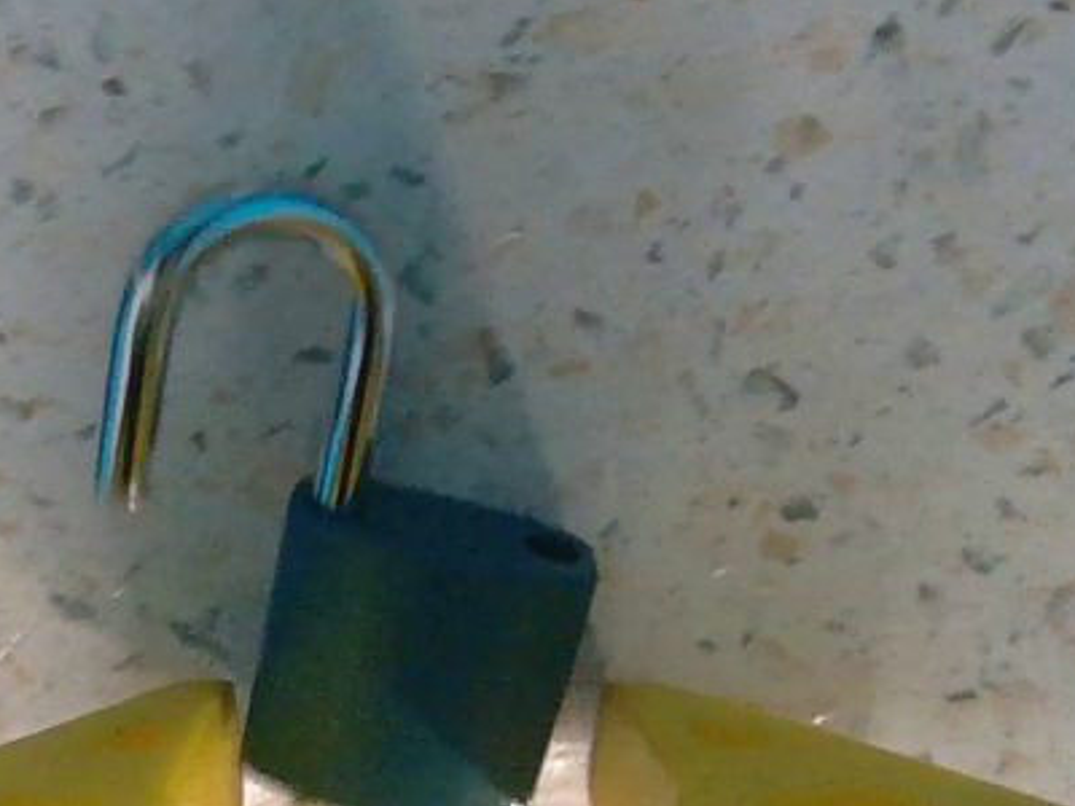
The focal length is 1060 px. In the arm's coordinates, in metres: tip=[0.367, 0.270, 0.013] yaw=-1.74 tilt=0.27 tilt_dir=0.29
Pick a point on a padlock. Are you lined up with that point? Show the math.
Padlock: pixel (431, 613)
Spot straight below the gripper: (422, 734)
Error right in the image ≈ 0.003 m
Error up in the image ≈ 0.018 m
Image right, in the arm's axes = (cos(yaw), sin(yaw)) = (cos(-1.74), sin(-1.74)) = (-0.168, -0.986)
Image up, in the arm's axes = (-sin(yaw), cos(yaw)) = (0.986, -0.168)
Move = error right · image right + error up · image up = 0.003 · (-0.168, -0.986) + 0.018 · (0.986, -0.168) = (0.017, -0.006) m
Target = tip + move = (0.367, 0.270) + (0.017, -0.006) = (0.384, 0.264) m
Length of the move = √(0.017² + (-0.006)²) = 0.018 m
Lined up (within 0.02 m)? 0.018 < 0.02, so yes
